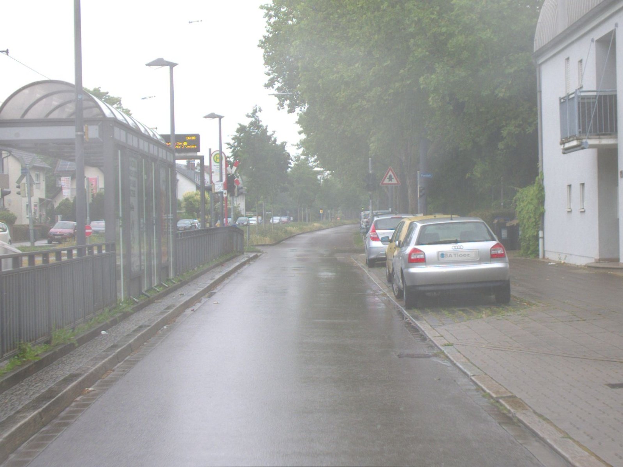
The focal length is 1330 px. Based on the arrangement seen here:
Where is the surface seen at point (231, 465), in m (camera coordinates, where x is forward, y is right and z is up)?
(8.26, -0.50, -1.43)

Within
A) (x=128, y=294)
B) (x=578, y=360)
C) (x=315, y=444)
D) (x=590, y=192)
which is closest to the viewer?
(x=315, y=444)

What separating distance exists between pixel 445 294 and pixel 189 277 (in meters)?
6.56

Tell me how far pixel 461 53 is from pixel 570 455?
34.3 m

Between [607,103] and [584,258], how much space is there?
6314 mm

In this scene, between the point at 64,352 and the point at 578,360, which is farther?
the point at 578,360

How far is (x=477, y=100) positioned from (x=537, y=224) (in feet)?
14.5

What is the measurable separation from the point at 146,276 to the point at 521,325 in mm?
5906

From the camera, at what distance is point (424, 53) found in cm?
4135

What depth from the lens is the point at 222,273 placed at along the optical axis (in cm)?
3170

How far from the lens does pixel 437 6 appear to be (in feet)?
139

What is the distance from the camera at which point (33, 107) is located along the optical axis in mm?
20447

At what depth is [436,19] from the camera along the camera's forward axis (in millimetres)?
41157

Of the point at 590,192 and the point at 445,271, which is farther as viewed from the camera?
the point at 590,192

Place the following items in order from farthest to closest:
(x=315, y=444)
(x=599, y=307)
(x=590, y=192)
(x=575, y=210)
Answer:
(x=575, y=210), (x=590, y=192), (x=599, y=307), (x=315, y=444)

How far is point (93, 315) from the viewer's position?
14940mm

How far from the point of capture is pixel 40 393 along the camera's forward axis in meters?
10.6

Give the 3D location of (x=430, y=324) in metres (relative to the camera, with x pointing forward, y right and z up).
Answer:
(18.84, 1.67, -1.28)

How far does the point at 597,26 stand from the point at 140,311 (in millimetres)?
16778

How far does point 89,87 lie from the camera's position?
17710 millimetres

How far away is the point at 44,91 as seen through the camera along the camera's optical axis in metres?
17.7

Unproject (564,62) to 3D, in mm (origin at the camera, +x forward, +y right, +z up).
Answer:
(35586, 6733, 4522)

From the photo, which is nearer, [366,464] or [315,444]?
[366,464]
